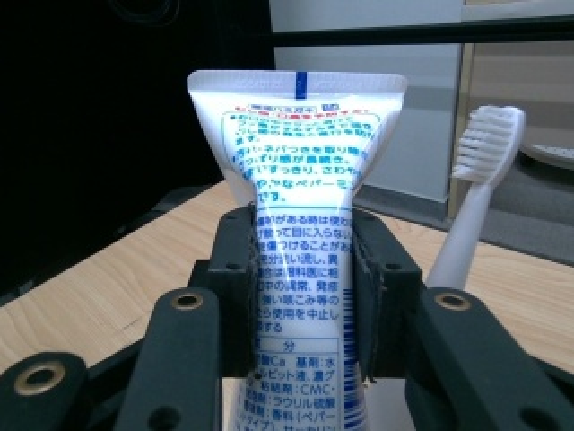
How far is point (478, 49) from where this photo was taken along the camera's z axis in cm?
118.3

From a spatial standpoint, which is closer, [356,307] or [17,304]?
[356,307]

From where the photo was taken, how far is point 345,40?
1084mm

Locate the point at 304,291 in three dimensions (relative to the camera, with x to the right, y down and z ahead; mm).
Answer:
(4, 17, 89)

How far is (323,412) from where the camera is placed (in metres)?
0.083

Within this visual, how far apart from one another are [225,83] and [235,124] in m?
0.016

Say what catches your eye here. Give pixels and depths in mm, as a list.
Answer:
- white toothpaste tube (298, 234): 93 mm

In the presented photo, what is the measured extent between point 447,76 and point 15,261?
1383 millimetres

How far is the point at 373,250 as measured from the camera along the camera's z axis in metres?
0.085

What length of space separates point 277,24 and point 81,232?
97.2 cm

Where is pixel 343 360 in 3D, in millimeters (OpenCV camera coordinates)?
(12, 32, 87)

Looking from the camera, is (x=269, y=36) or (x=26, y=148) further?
(x=269, y=36)

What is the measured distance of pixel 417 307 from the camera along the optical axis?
75 mm

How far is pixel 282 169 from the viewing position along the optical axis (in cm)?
9.8

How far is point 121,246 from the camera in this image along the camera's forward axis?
470 millimetres

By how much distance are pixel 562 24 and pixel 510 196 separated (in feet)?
2.973

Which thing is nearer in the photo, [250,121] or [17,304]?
[250,121]

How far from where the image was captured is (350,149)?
100 millimetres
